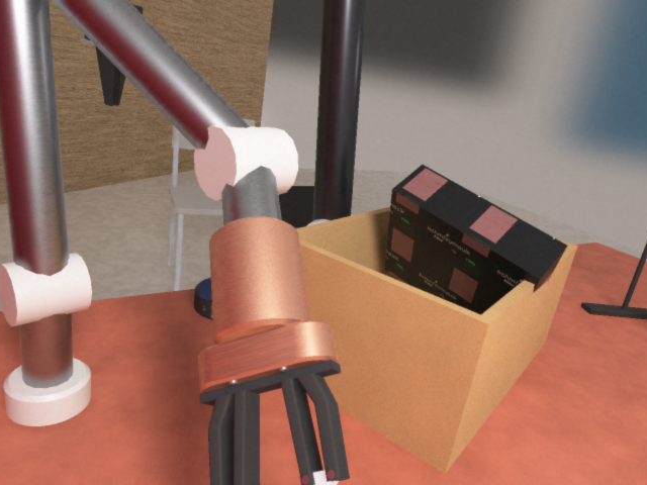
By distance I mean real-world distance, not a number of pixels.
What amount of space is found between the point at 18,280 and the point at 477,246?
0.46 m

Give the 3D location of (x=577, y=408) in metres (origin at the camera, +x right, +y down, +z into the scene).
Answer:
(0.328, 0.214, 0.620)

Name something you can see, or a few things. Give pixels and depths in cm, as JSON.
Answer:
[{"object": "box", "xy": [462, 244], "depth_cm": 58.6}]

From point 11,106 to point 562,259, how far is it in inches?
24.88

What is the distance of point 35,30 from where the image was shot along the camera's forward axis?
393mm

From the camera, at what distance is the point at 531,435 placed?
1.825 ft

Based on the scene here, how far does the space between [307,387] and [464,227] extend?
0.35 meters

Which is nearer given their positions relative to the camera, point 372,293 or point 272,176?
point 272,176

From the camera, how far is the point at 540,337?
71.5 centimetres

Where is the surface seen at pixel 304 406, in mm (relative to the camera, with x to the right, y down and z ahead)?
(-11, 100, 297)

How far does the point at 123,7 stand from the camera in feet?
1.22

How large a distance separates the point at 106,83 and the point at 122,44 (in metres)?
0.51

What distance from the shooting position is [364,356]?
520 millimetres

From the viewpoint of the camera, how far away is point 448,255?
62.0 cm

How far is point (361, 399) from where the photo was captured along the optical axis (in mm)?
533

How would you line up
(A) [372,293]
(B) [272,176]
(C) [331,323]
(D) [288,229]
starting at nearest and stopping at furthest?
(D) [288,229]
(B) [272,176]
(A) [372,293]
(C) [331,323]

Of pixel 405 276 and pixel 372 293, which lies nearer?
pixel 372 293

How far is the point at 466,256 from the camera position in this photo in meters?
0.59
